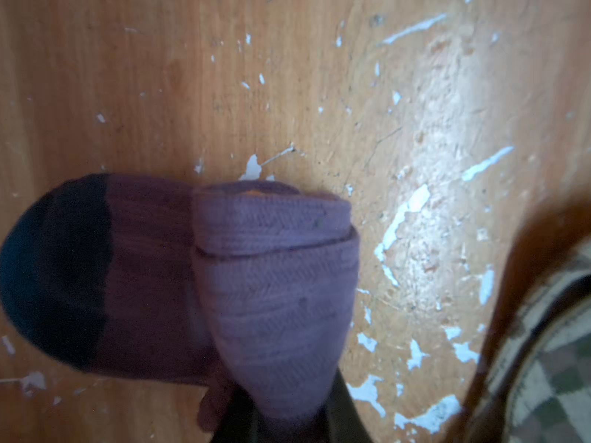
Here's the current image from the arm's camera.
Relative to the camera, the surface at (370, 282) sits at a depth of 0.105 meters.
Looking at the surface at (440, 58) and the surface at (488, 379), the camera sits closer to the surface at (440, 58).
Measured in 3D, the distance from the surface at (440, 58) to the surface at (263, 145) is 0.067 meters.
